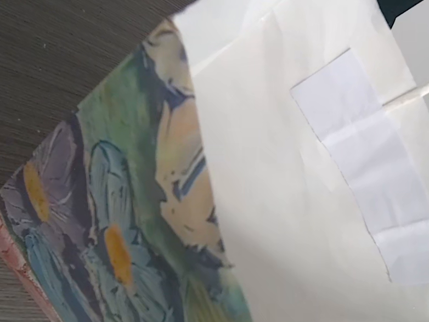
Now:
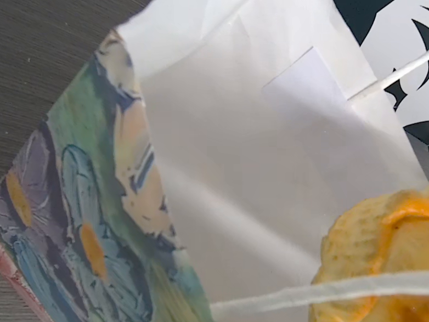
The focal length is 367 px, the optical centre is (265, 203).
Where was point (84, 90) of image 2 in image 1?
[125, 83]
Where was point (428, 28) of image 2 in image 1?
out of view
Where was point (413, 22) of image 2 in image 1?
out of view
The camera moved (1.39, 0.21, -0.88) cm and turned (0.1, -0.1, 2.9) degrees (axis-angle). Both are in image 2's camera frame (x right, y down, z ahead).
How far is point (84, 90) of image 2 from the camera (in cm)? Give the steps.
Match in image 1: (125, 83)
Lens distortion: small, but non-square pixels can throw off triangulation
Estimated depth ≈ 10.7 cm
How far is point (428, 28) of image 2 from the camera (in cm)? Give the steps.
Match in image 1: out of view, so can't triangulate
Estimated depth ≈ 58.1 cm
